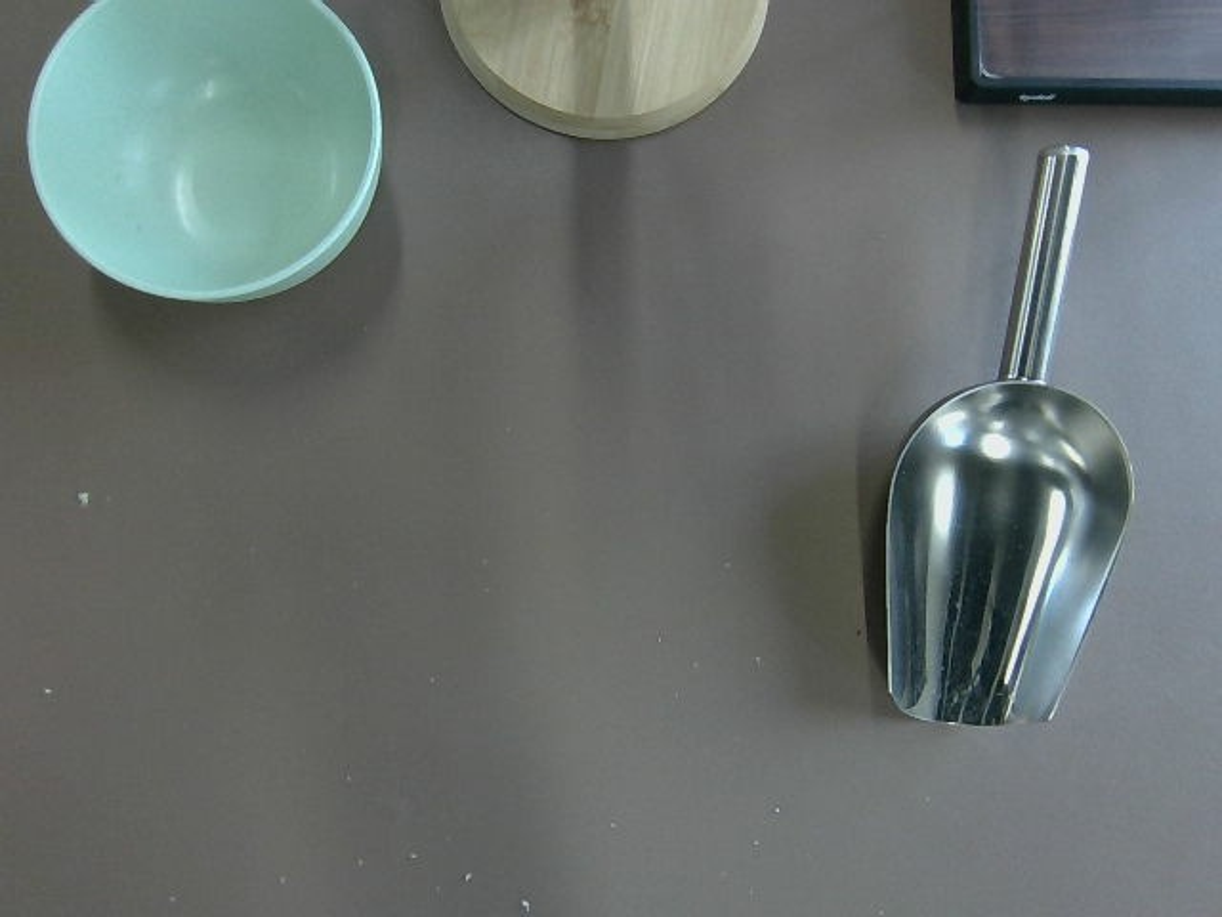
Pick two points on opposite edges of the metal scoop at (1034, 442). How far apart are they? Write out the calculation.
Physical span ≈ 8.3 cm
Endpoints: (926, 413), (1131, 468)
Apparent span = √((1131 - 926)² + (468 - 413)²) = 212 px
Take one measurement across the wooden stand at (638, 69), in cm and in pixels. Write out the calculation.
Physical span ≈ 12.3 cm
Endpoints: (468, 69), (741, 69)
Apparent span = 741 - 468 = 273 px
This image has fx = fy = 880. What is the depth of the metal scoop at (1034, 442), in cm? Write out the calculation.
Distance from the camera = focal length · physical span / apparent span = 880 · 8.3 / 212 = 34.5 cm
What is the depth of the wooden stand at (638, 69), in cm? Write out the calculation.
Distance from the camera = focal length · physical span / apparent span = 880 · 12.3 / 273 = 39.6 cm
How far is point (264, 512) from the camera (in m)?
0.384
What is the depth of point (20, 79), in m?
0.396
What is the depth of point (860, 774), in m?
0.383
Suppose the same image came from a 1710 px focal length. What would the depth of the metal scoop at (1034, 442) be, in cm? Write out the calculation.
Distance from the camera = focal length · physical span / apparent span = 1710 · 8.3 / 212 = 66.9 cm
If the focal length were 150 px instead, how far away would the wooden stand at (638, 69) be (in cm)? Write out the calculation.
Distance from the camera = focal length · physical span / apparent span = 150 · 12.3 / 273 = 6.8 cm
